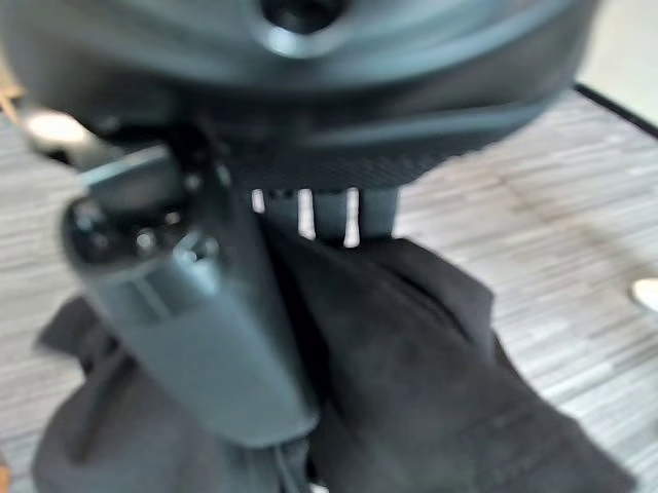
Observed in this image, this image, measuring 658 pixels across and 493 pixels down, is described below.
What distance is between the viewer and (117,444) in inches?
3.84

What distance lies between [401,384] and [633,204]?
1.64 metres

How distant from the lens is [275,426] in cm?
8.1

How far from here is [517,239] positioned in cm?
105.2

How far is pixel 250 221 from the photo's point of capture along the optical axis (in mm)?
71

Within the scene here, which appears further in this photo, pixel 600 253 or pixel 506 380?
pixel 600 253

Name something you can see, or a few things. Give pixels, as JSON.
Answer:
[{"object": "black garment", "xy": [412, 371]}]

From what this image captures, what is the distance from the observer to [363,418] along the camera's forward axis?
82mm

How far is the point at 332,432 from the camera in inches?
3.44

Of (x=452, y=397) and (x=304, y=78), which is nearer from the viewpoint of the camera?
(x=304, y=78)

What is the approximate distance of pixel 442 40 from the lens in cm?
4.5

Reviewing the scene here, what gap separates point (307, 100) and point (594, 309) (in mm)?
1188

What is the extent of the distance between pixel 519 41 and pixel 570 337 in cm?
107.0

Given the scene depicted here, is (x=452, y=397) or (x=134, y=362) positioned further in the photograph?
(x=134, y=362)

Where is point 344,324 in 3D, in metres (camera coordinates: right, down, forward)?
(0.005, 0.018, 0.084)

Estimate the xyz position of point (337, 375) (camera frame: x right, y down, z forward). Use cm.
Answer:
(0.3, 3.3, 8.5)

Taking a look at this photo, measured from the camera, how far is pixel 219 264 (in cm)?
5.6

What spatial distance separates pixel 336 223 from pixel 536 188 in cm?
138.8
